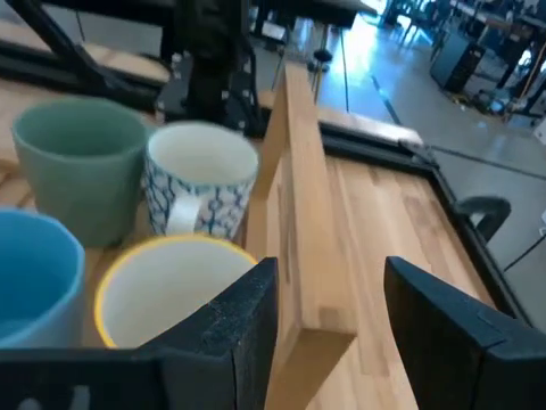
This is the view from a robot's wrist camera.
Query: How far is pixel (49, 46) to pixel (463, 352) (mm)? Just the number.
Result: 555
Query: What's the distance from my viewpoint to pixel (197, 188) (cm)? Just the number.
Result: 25.3
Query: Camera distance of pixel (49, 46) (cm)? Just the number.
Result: 47.1
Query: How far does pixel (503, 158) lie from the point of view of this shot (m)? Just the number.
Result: 3.398
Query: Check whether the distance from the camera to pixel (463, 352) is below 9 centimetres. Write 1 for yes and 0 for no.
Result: 1
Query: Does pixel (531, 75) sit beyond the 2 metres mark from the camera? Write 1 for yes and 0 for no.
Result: 1
